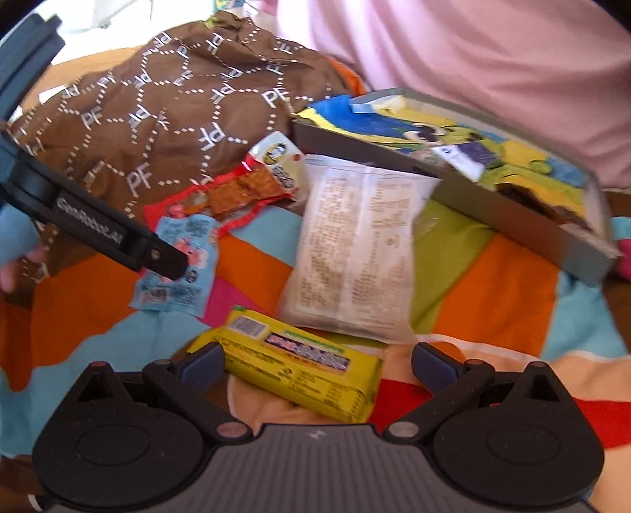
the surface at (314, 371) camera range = 0.150 metres
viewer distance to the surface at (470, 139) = 0.341 metres
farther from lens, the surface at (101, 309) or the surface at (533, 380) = The surface at (101, 309)
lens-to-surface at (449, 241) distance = 0.215 metres
